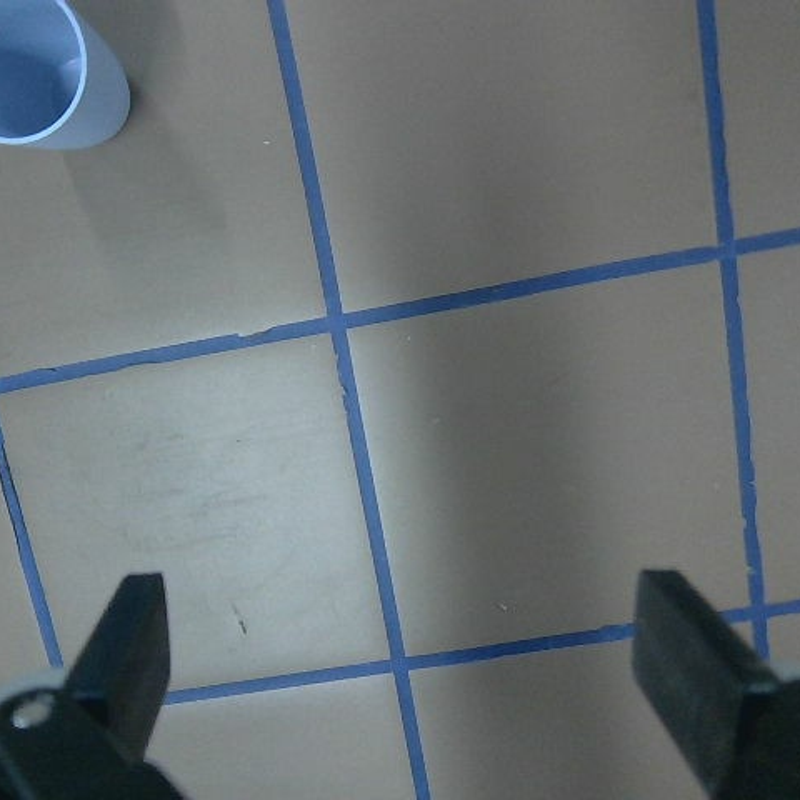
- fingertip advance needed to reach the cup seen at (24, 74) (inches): 13.0
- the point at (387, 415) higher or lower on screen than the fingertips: higher
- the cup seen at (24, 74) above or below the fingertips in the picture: above
